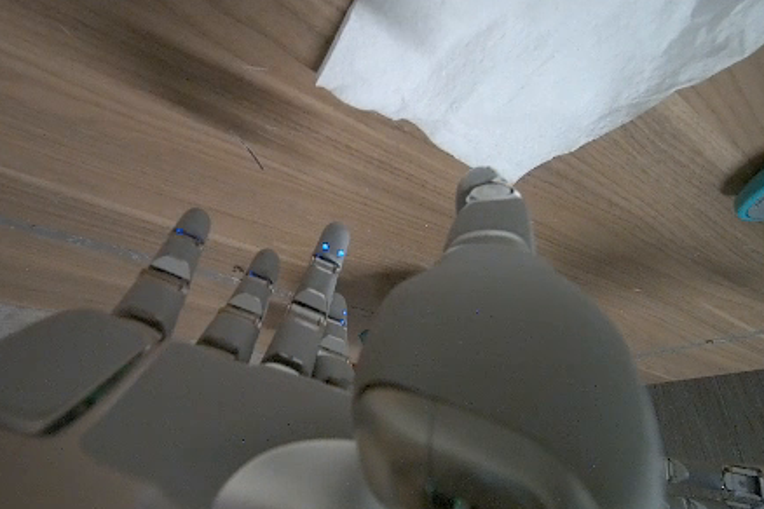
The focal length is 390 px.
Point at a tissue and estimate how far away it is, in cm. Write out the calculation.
Pixel: (513, 47)
Edge pixels: (325, 62), (735, 62)
Apparent size = 735 - 325 = 410 px
Real size ≈ 19.7 cm
Distance = focal length × real size / apparent size = 390 × 19.7 / 410 = 18.7 cm
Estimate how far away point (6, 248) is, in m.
0.39
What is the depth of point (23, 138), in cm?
25.5
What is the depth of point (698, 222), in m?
0.30
